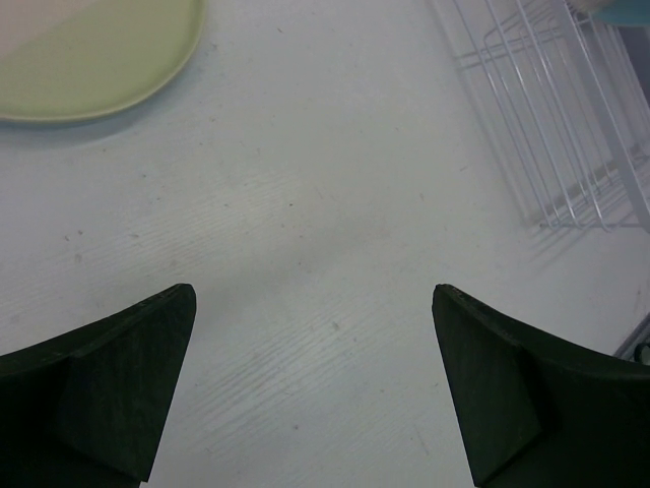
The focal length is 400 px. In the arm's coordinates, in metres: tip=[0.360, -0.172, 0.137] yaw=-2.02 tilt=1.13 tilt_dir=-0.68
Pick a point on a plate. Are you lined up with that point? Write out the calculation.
Plate: at (95, 56)
Where the gripper would land if it went straight down: (234, 307)
Error right in the picture ~ -0.098 m
Error up in the picture ~ 0.159 m
Picture right, in the arm's axes = (cos(yaw), sin(yaw)) = (cos(-2.02), sin(-2.02)) = (-0.434, -0.901)
Picture up, in the arm's axes = (-sin(yaw), cos(yaw)) = (0.901, -0.434)
Move = error right * picture right + error up * picture up = -0.098 * (-0.434, -0.901) + 0.159 * (0.901, -0.434) = (0.186, 0.019) m
Goal = tip + move = (0.360, -0.172) + (0.186, 0.019) = (0.546, -0.153) m
Length of the move = sqrt(0.186**2 + 0.019**2) = 0.187 m
Lined up (within 0.02 m)? 0.187 >= 0.02, so no
